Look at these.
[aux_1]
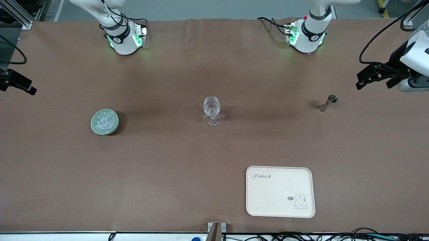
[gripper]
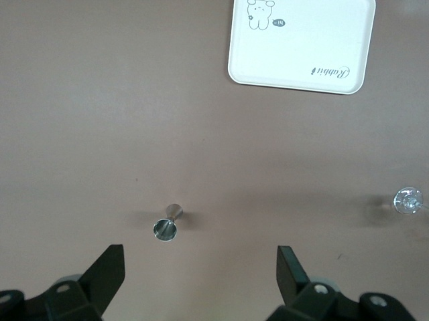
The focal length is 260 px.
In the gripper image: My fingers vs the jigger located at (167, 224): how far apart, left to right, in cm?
9.1 cm left
